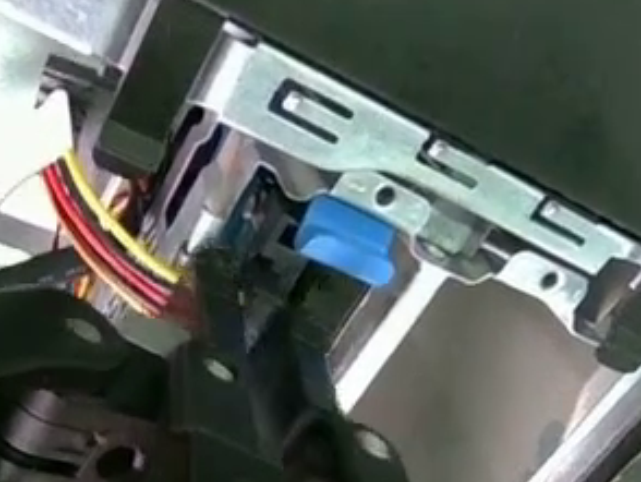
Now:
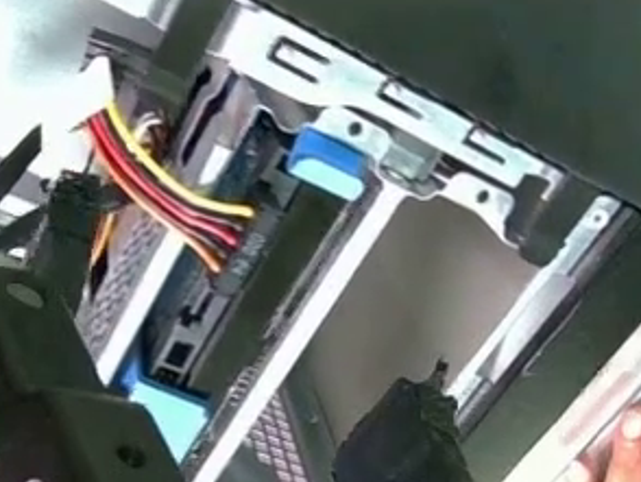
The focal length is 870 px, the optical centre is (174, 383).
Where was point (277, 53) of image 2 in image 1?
[283, 102]
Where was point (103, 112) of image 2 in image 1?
[60, 162]
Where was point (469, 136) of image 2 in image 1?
[539, 210]
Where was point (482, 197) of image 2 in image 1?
[549, 281]
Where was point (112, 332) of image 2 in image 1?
hidden
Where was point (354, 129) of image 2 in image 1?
[383, 196]
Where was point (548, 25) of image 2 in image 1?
out of view
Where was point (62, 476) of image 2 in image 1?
on the gripper
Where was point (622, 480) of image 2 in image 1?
out of view
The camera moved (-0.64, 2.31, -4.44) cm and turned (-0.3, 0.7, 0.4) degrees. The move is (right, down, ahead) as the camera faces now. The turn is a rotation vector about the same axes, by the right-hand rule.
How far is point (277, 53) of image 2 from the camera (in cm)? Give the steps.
Same point in image 1: (283, 102)
Lens distortion: small
Corrected for the turn = (283, 102) rotated by (0.3, -0.7, -0.4) degrees = (270, 97)
Parallax in y = 97 − 53 = 44 px
Pixels from centre = 97 − 383 = -286 px
Depth = (focal length × move down − pixels from centre × move ahead) / parallax = (870 × 2.31 − (-286) × (-4.44)) / 44 = (2009.7 − 1269.84) / 44 = 739.86 / 44 = 16.8 cm
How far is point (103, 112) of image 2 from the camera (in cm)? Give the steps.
Same point in image 1: (60, 162)
Lens distortion: small
Corrected for the turn = (60, 162) rotated by (0.3, -0.7, -0.4) degrees = (47, 158)
Parallax in x = 47 − 103 = -56 px
Pixels from centre = 47 − 174 = -127 px
Depth = (focal length × move right − pixels from centre × move ahead) / parallax = (870 × (-0.64) − (-127) × (-4.44)) / (-56) = (-556.8 − 563.88) / (-56) = -1120.68 / (-56) = 20.0 cm
